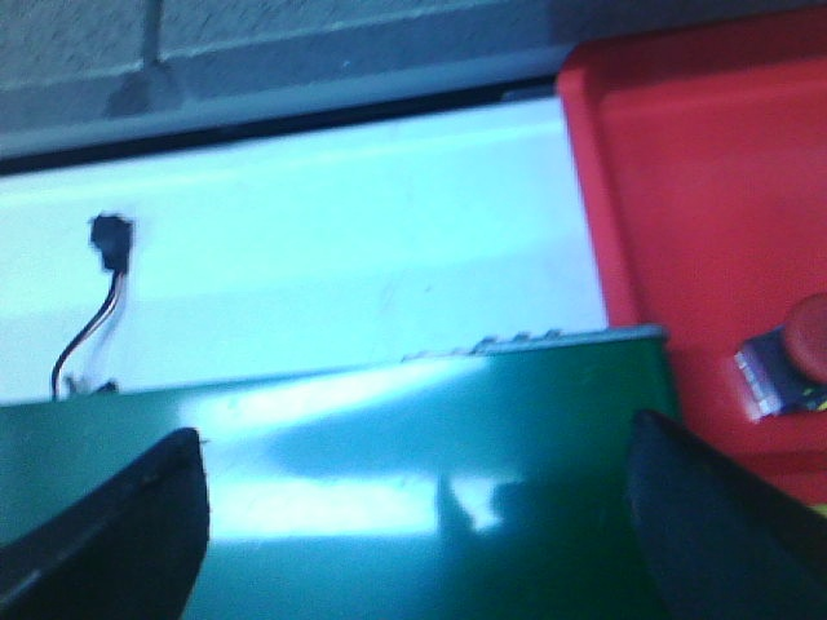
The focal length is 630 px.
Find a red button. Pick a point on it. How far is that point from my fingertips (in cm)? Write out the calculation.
Where the fingertips would meet: pixel (425, 469), depth ≈ 11.7 cm
Red button: pixel (810, 333), depth ≈ 24.1 cm
Forward = object depth − fingertip depth = 24.1 − 11.7 = 12.4 cm
Right of the fingertips ≈ 14.8 cm
Down from the fingertips ≈ -1.7 cm
Straight-line distance = √(forward² + right² + down²) = √(12.4² + 14.8² + (-1.7)²) = 19.4 cm
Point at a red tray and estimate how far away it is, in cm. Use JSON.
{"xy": [698, 193], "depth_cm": 34.4}
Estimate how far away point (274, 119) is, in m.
0.408
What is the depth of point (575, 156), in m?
0.334
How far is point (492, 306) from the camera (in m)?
0.348
